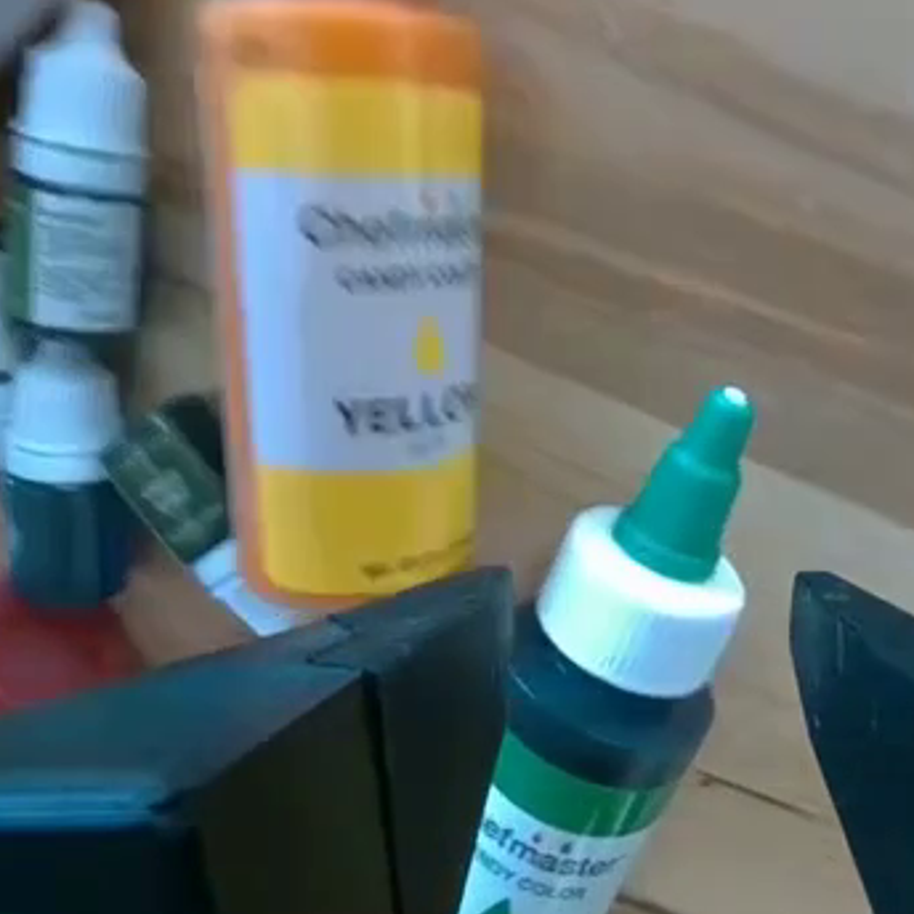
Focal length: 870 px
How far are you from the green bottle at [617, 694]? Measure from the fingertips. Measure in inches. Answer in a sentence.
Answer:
The gap from the gripper tips to the green bottle at [617, 694] is around 0.7in.
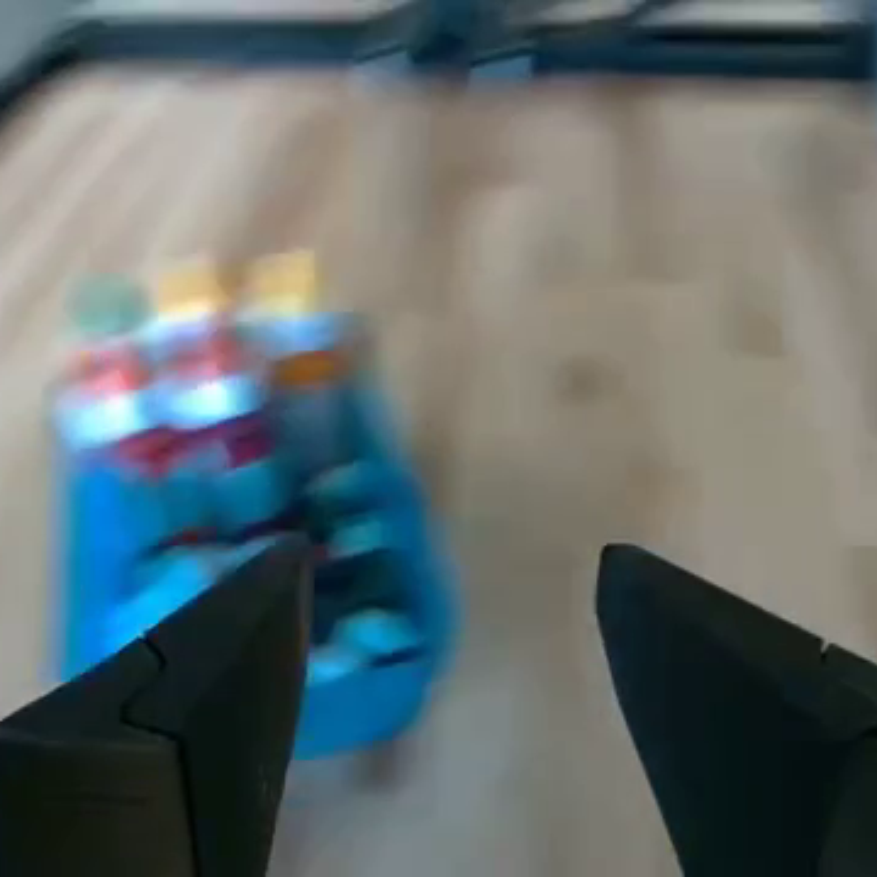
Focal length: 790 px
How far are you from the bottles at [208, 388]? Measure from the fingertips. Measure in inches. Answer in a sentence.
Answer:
The gap from the gripper tips to the bottles at [208, 388] is around 8.7in.
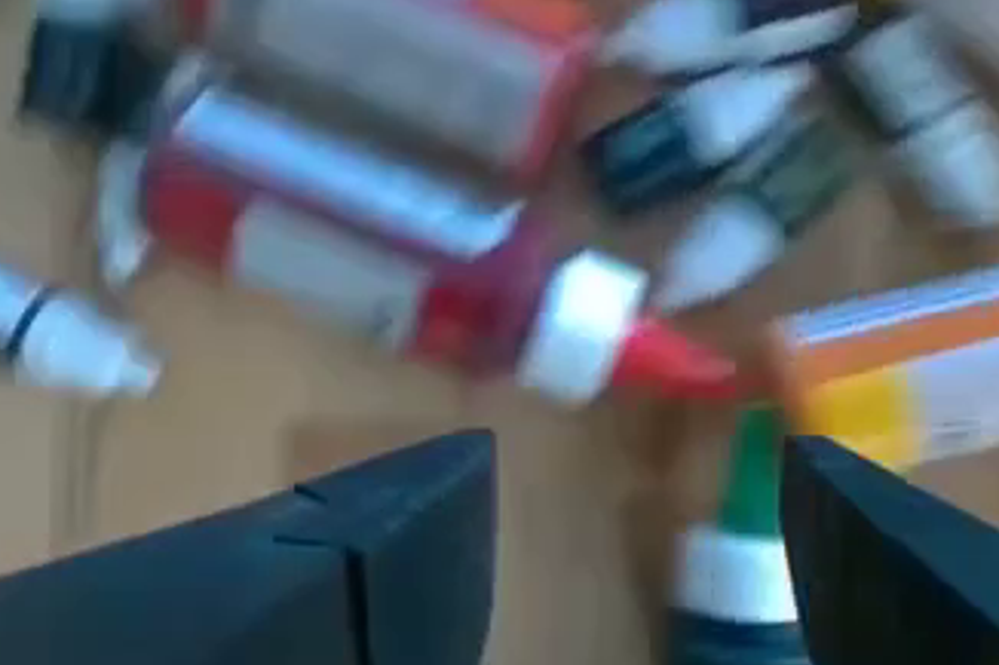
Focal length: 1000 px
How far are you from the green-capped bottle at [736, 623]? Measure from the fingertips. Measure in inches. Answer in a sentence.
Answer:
The gap from the gripper tips to the green-capped bottle at [736, 623] is around 3.6in.
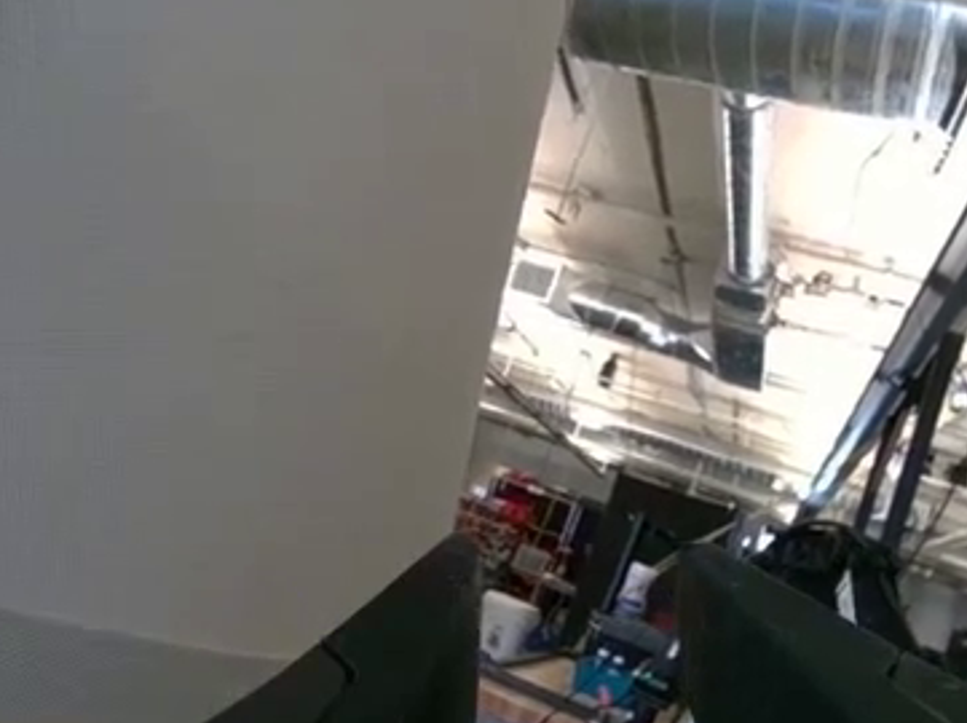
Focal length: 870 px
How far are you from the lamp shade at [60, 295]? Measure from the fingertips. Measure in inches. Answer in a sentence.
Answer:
The gap from the gripper tips to the lamp shade at [60, 295] is around 3.5in.
